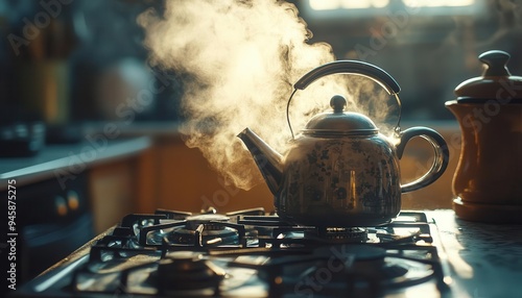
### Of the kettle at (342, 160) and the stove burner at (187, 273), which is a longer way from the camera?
kettle

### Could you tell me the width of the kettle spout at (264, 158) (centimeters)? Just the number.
3.2

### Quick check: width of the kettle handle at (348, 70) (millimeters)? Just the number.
138

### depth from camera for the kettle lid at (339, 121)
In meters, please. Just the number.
1.387

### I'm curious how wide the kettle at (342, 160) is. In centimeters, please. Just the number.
23.3

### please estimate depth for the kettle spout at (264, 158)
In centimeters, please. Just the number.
143.0

